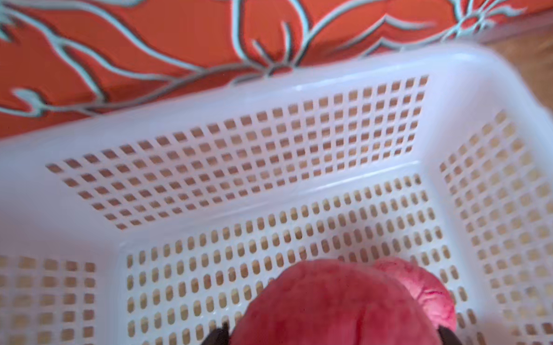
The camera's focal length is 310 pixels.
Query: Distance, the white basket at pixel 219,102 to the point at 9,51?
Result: 17.3 centimeters
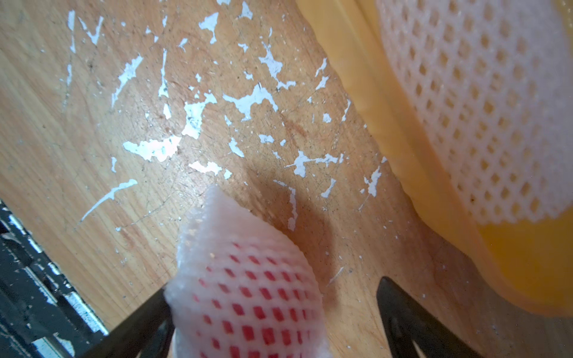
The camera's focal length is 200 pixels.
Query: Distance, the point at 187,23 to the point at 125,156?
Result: 9.3 centimeters
